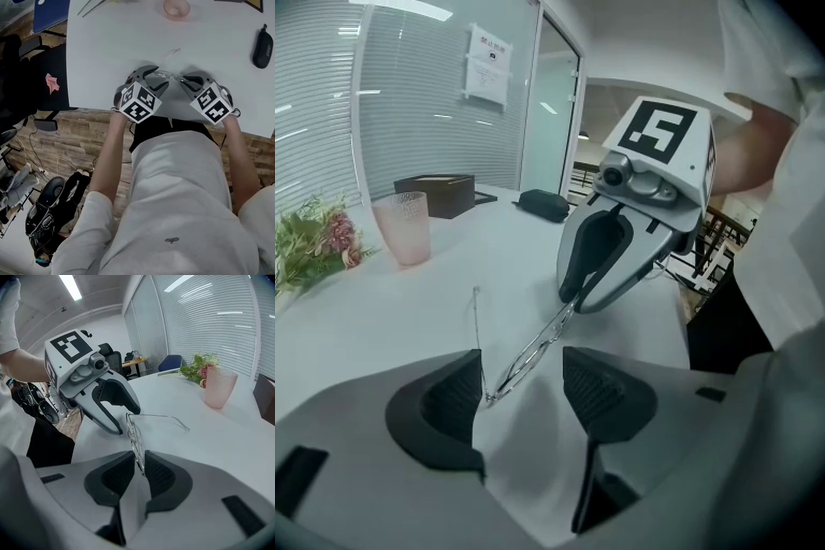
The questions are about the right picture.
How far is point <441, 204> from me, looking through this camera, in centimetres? 31.7 centimetres.
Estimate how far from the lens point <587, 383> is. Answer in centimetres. 7.4 centimetres.
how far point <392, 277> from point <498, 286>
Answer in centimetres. 15.5 centimetres.
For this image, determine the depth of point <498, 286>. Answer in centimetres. 19.9 centimetres.
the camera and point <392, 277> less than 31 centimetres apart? Yes.
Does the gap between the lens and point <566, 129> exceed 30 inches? Yes.
